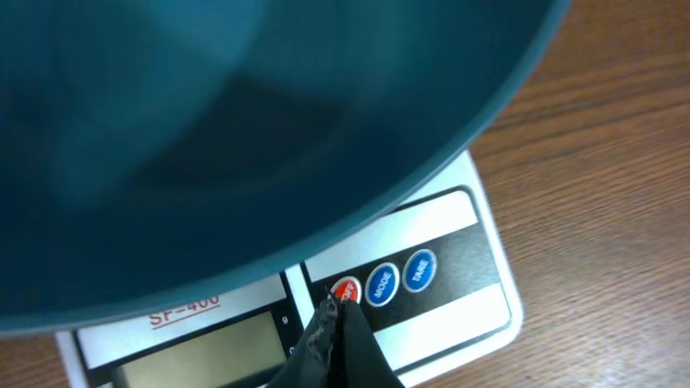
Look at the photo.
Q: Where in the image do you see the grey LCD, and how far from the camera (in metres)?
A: (205, 350), 0.115 meters
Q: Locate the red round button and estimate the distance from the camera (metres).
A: (345, 290), 0.122 meters
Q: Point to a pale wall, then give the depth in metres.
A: I can't answer that: there isn't a pale wall in the photo.
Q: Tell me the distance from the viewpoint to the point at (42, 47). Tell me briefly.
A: Around 0.108 meters.
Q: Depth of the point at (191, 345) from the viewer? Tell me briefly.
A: 0.115 meters or so.
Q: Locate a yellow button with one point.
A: I'd need a view that shows the yellow button, and this one doesn't.
